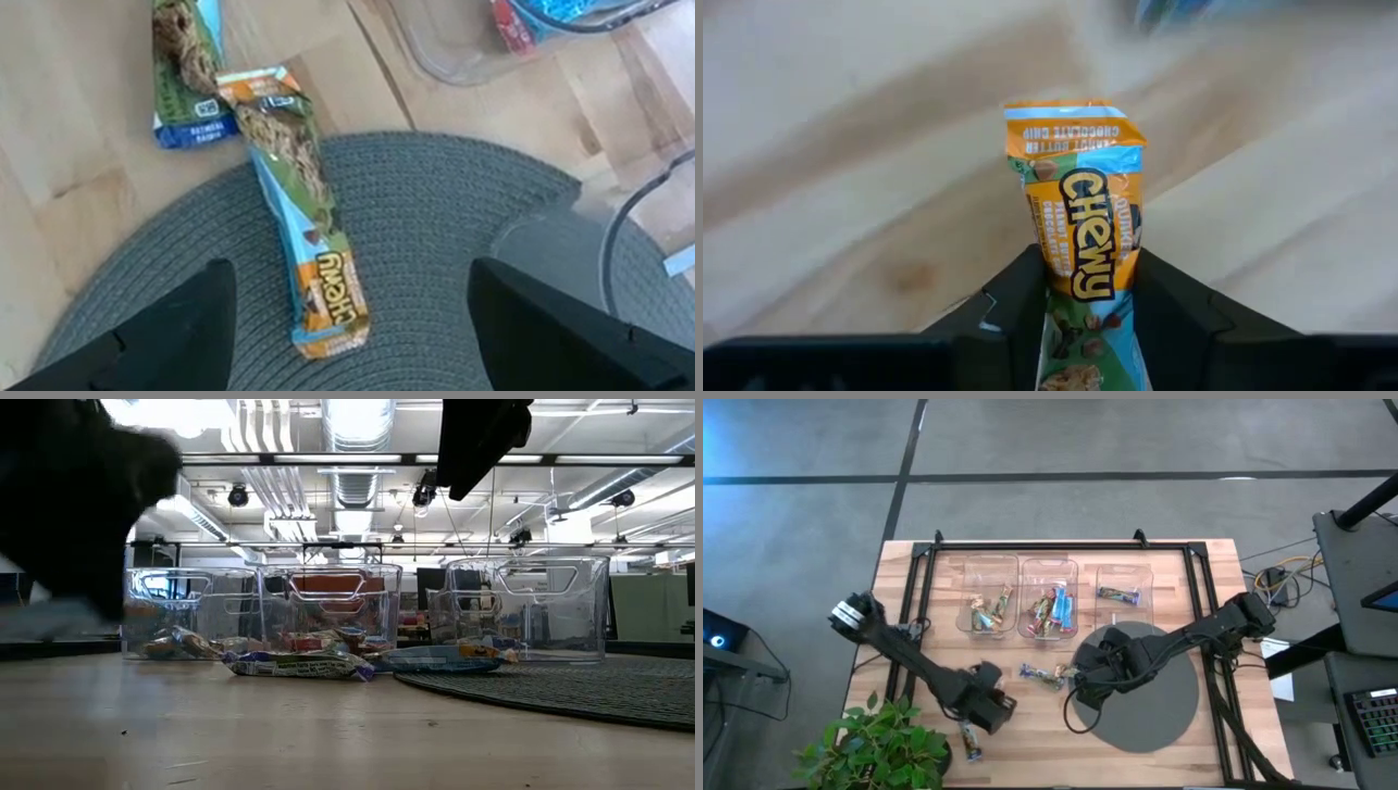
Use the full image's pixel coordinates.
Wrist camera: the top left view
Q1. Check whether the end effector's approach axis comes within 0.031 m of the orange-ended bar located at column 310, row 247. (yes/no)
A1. No.

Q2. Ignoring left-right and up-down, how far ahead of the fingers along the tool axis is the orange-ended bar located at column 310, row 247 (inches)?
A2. 4.8 in.

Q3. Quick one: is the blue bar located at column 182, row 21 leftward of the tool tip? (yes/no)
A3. Yes.

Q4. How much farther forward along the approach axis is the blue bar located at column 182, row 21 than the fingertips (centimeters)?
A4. 16.0 cm.

